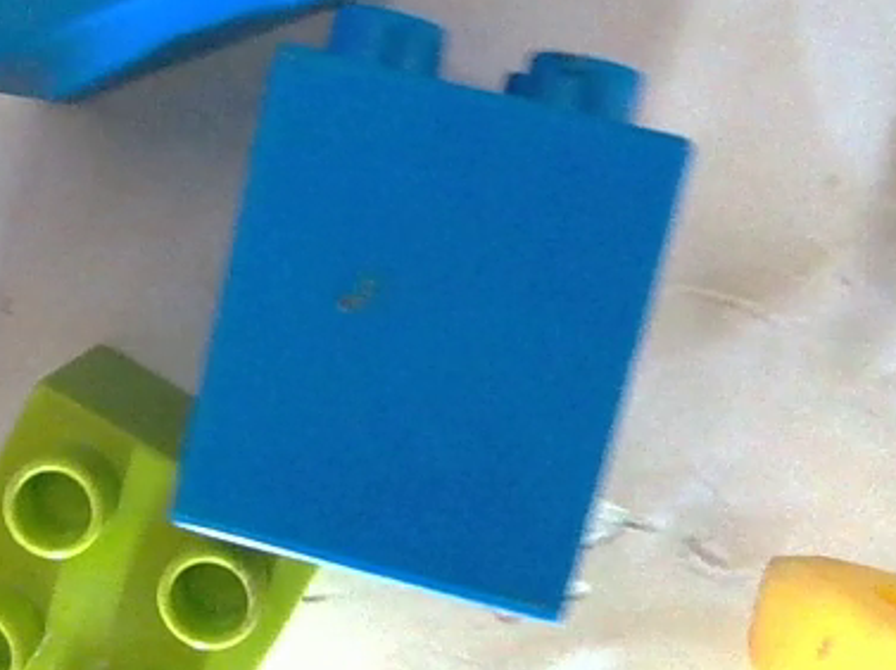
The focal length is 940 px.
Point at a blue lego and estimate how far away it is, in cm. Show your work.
Pixel: (443, 267)
Edge pixels: (363, 568), (485, 94)
Size in the image = √((485 − 363)² + (568 − 94)²) = 489 px
Real size ≈ 3.7 cm
Depth = focal length × real size / size in the image = 940 × 3.7 / 489 = 7.1 cm
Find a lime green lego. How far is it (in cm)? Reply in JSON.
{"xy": [79, 652], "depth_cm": 8.7}
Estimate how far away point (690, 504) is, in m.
0.101
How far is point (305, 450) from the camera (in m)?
0.072
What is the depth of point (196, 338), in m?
0.104
